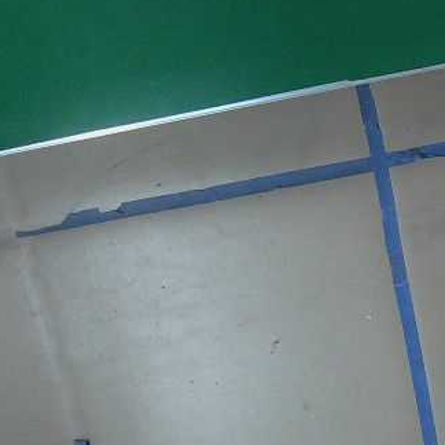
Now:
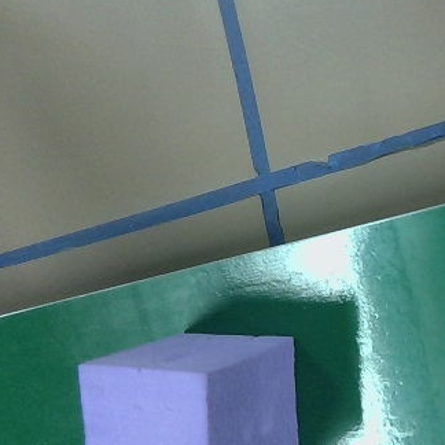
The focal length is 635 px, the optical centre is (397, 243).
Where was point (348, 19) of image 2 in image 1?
out of view
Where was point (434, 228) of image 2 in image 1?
out of view
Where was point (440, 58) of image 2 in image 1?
out of view
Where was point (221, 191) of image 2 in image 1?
out of view
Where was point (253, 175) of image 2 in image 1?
out of view
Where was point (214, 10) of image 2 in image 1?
out of view
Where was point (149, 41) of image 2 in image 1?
out of view
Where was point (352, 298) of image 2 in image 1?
out of view
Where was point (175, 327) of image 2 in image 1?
out of view
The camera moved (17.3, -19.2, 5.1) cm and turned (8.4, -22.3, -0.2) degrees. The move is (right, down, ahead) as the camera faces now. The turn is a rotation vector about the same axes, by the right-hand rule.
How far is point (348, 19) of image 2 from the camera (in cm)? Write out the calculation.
Same point in image 1: out of view, so can't triangulate
Estimated depth ≈ 33.8 cm
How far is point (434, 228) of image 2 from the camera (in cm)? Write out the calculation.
Same point in image 1: out of view, so can't triangulate
Estimated depth ≈ 24.6 cm
